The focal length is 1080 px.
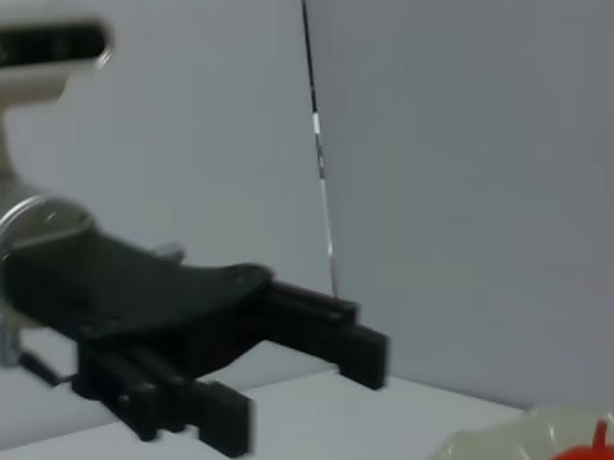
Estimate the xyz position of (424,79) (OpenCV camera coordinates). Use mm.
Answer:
(96, -122, 889)

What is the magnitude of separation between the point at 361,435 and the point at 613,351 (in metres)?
0.195

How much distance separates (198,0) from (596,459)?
0.592 meters

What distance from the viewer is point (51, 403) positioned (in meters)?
0.914

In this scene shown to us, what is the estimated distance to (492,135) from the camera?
0.832m

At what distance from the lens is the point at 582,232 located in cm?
77.1

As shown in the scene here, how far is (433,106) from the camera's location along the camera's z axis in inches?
34.85

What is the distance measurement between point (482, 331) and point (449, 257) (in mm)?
66

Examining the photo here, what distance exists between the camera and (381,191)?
96.1 cm

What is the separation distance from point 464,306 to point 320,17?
0.302m

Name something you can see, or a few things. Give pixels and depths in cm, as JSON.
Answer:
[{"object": "grey panelled wall", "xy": [492, 69], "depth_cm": 82.1}]

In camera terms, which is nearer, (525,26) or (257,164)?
(525,26)

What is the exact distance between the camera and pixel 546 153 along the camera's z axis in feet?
2.591

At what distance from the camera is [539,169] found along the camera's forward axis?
2.616 ft

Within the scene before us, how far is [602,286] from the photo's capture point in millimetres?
765

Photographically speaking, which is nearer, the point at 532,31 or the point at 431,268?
the point at 532,31

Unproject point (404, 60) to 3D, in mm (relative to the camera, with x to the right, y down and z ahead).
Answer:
(81, -141, 907)

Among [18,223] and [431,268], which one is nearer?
[18,223]
